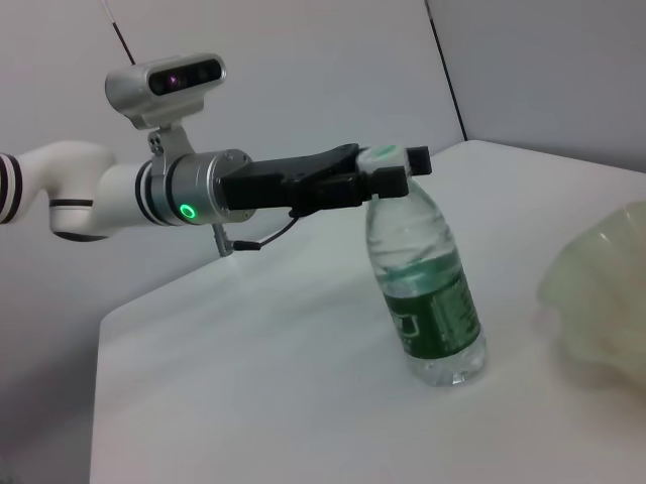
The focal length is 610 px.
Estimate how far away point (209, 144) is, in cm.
82.2
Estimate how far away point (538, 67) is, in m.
0.73
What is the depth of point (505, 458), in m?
0.37
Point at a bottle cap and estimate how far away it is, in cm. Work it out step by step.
Location: (378, 156)
Edges: (357, 160), (406, 158)
Span in pixels = √((406 - 357)² + (160 - 158)²) = 49 px
Real span ≈ 3.2 cm
Distance = focal length × real span / span in pixels = 610 × 3.2 / 49 = 39.8 cm
